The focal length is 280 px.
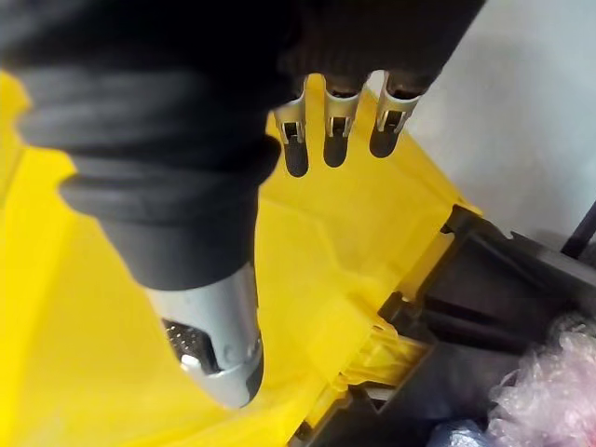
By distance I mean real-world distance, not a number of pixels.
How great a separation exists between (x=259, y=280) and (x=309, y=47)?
0.622ft

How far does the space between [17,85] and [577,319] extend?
0.56m

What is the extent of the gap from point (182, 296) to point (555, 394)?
48.2 cm

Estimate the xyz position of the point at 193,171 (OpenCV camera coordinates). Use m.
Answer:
(-0.017, -0.011, 0.049)

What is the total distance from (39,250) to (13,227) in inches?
0.73

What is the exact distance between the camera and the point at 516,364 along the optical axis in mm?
361

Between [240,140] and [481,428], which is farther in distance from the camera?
[481,428]

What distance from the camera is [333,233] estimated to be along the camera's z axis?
239 millimetres

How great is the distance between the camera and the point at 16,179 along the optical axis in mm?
155

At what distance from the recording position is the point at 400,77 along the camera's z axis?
8.8 cm

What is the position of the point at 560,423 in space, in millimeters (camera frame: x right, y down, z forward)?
(326, 232, 328)

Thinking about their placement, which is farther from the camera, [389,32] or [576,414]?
[576,414]

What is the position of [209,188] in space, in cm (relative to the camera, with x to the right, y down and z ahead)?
(-1.4, -0.8, 5.1)

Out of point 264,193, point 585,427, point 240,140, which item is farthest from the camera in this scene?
point 585,427

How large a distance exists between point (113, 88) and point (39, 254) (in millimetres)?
186

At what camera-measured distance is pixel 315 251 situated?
0.780 feet

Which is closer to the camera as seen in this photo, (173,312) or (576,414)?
(173,312)

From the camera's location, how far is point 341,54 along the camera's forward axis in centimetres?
6.0

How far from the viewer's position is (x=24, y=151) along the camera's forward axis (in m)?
0.15

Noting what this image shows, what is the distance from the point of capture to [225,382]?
6.8 centimetres

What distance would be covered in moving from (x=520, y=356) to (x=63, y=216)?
0.50m

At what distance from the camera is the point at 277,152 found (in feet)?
0.21

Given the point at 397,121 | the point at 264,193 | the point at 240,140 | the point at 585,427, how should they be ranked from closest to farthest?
the point at 240,140
the point at 397,121
the point at 264,193
the point at 585,427
